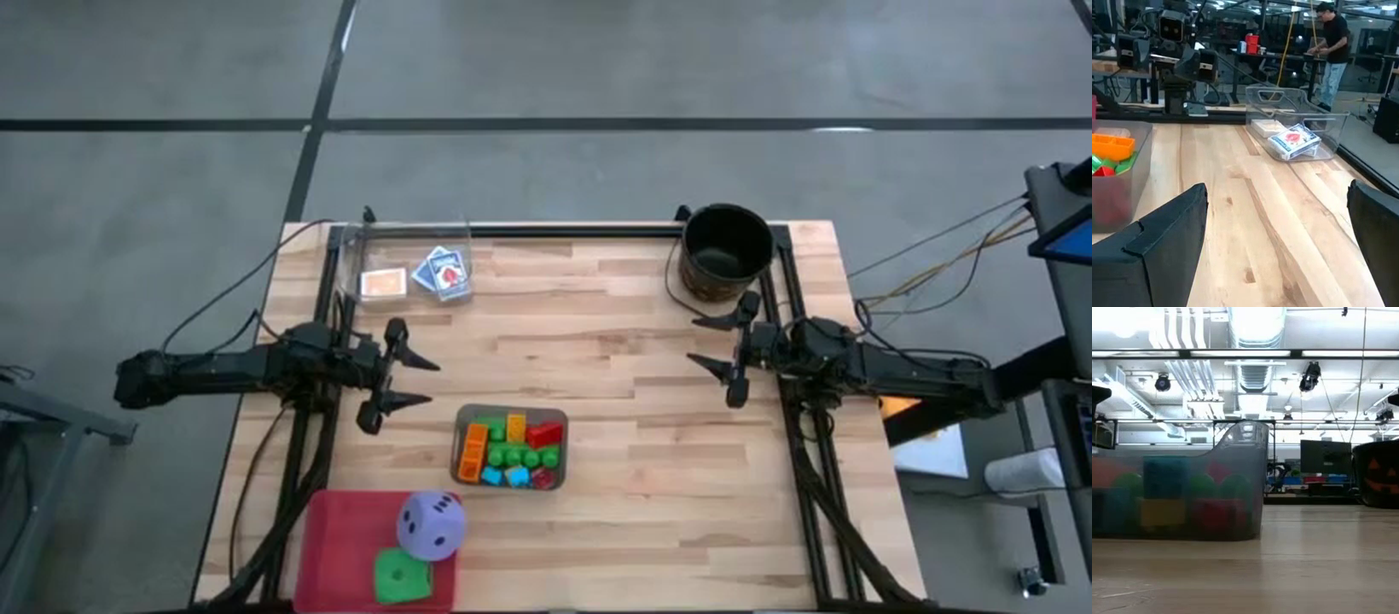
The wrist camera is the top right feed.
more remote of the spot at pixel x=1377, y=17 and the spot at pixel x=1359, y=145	spot at pixel x=1377, y=17
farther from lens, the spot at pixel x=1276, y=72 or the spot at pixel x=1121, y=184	spot at pixel x=1276, y=72
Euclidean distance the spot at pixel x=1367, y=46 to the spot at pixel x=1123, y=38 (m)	5.08
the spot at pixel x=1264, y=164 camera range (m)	0.56
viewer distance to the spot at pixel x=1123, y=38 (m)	0.52
